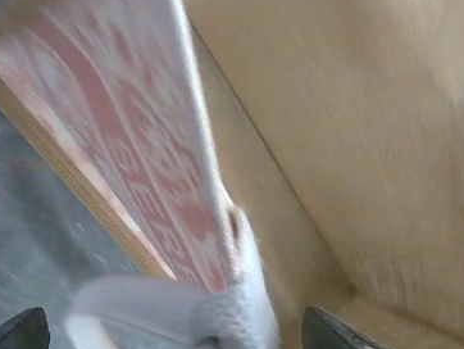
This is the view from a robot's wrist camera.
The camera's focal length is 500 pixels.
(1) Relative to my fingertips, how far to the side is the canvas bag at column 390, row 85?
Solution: 11.4cm right
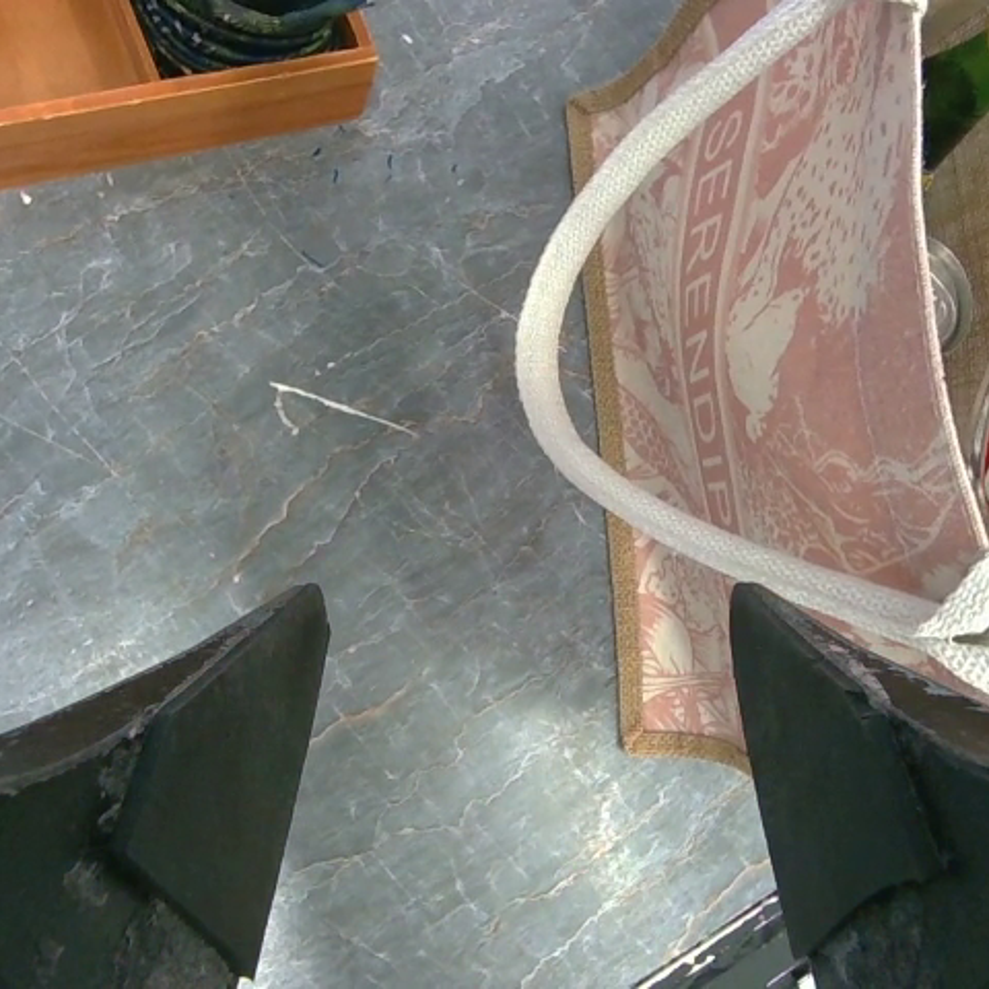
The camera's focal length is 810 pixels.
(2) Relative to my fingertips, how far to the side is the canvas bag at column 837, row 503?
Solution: 8.3cm right
